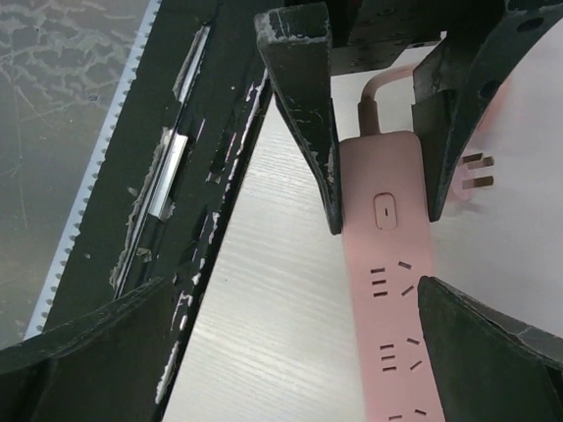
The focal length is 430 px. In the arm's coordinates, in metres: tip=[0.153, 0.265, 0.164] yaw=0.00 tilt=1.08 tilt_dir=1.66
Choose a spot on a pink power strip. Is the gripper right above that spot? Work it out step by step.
Pink power strip: pixel (387, 244)
Where the gripper would land: (329, 300)
Gap right in the image ~ 0.037 m
Gap up in the image ~ 0.024 m
Image right, in the arm's axes = (cos(yaw), sin(yaw)) = (cos(0.00), sin(0.00)) = (1.000, 0.000)
Image up, in the arm's axes = (-sin(yaw), cos(yaw)) = (0.000, 1.000)
Move = gap right * image right + gap up * image up = 0.037 * (1.000, 0.000) + 0.024 * (0.000, 1.000) = (0.037, 0.024) m
New position = tip + move = (0.153, 0.265) + (0.037, 0.024) = (0.190, 0.289) m
Distance to move = sqrt(0.037**2 + 0.024**2) = 0.044 m
Lined up (within 0.02 m)? 0.044 >= 0.02, so no
